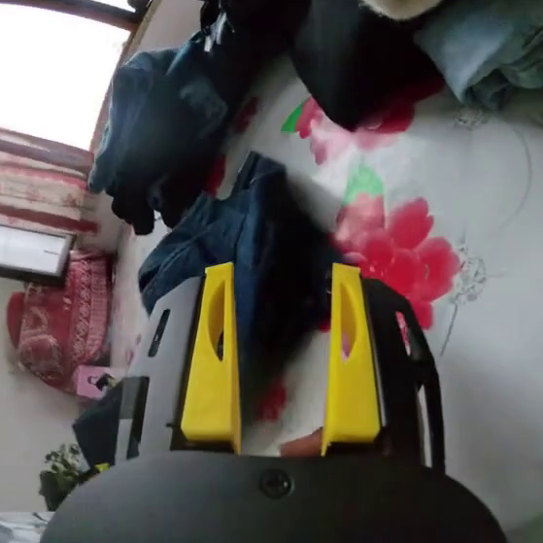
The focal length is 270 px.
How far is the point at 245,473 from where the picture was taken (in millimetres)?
46

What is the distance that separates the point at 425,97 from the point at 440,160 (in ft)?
0.212

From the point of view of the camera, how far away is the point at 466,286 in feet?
0.483

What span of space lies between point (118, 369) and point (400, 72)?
1.485 m

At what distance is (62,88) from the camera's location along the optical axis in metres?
1.298

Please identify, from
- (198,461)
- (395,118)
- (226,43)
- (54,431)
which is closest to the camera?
(198,461)

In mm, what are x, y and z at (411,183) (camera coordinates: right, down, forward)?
(108, -68, 190)

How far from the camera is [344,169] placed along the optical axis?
0.807 feet

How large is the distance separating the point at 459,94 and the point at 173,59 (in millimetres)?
529

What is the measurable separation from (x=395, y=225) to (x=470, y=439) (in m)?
0.158

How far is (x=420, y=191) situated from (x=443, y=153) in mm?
35

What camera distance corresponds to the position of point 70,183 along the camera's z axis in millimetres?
1541

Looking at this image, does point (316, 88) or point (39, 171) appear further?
point (39, 171)

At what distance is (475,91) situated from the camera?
134mm

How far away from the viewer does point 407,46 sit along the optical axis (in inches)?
5.84

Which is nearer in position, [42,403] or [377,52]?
[377,52]

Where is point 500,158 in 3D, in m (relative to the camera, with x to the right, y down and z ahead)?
(0.152, -0.075, 0.134)

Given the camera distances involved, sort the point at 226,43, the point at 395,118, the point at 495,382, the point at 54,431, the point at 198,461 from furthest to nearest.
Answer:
the point at 54,431 → the point at 226,43 → the point at 395,118 → the point at 495,382 → the point at 198,461

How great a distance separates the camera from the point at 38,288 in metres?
1.576

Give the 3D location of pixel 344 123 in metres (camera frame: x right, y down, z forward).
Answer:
(0.073, -0.147, 0.245)

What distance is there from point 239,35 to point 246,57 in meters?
0.070

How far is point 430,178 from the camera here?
0.580 feet
